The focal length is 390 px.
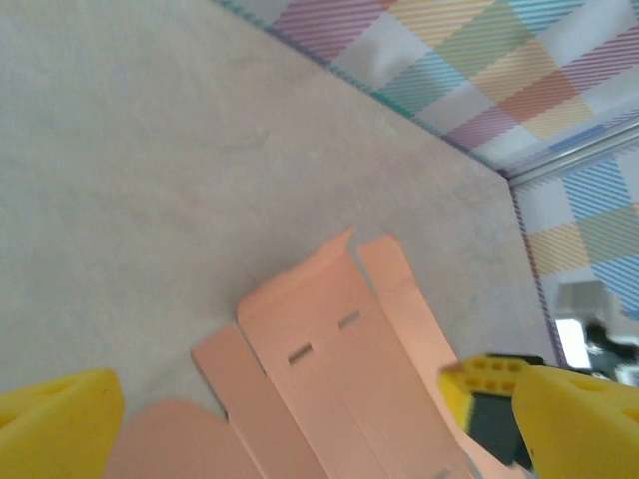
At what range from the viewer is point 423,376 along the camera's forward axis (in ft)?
1.00

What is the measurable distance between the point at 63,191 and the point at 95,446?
0.598 ft

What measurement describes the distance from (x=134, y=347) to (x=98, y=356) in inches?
0.74

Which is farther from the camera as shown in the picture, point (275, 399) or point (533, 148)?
point (533, 148)

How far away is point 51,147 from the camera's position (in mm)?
223

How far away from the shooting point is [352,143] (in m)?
0.43

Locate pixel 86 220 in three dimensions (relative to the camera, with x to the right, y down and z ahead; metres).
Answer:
(-0.131, -0.012, 0.224)

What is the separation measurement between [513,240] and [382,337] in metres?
0.49

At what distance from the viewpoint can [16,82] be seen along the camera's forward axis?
0.727 feet

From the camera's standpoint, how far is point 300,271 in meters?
0.29

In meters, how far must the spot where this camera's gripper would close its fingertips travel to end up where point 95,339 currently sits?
0.17

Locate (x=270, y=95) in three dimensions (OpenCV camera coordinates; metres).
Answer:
(-0.041, -0.136, 0.366)

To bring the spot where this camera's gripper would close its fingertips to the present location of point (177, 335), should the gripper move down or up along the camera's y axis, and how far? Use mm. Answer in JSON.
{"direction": "down", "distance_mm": 23}

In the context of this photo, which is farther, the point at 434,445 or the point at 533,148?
the point at 533,148

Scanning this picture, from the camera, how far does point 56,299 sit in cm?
20.3

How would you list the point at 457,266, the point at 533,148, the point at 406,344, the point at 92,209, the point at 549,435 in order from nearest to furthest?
the point at 549,435 < the point at 92,209 < the point at 406,344 < the point at 457,266 < the point at 533,148

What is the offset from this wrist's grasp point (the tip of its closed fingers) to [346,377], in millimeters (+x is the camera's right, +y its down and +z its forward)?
(24, 66, 196)

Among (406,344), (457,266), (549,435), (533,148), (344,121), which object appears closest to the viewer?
(549,435)

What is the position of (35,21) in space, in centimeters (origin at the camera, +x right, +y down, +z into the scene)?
(-17.2, -13.6, 24.0)

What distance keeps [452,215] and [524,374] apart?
0.48 m

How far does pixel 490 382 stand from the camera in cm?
26.8

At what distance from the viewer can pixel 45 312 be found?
0.647ft

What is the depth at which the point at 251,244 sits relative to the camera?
298 mm

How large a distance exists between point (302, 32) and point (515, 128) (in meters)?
0.42

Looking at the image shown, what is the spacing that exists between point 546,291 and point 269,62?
2.164ft

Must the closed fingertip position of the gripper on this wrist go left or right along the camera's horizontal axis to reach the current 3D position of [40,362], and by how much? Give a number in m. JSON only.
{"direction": "left", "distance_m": 0.135}

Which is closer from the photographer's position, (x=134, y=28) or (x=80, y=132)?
(x=80, y=132)
